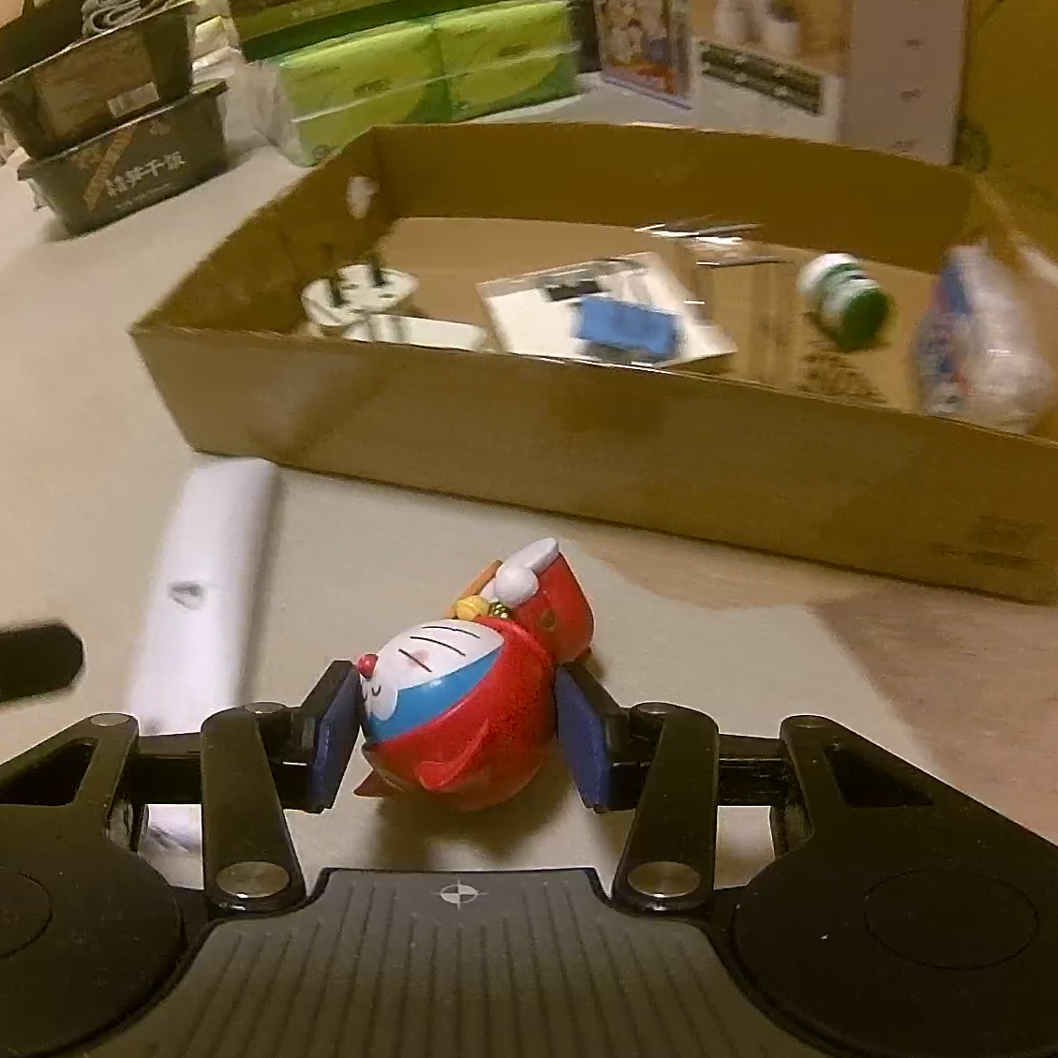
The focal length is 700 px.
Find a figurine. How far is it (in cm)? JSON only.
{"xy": [456, 696], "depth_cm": 11.9}
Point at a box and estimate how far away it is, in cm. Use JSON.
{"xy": [826, 28], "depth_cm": 26.5}
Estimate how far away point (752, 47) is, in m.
0.319
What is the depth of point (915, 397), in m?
0.242
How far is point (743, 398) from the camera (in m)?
0.165
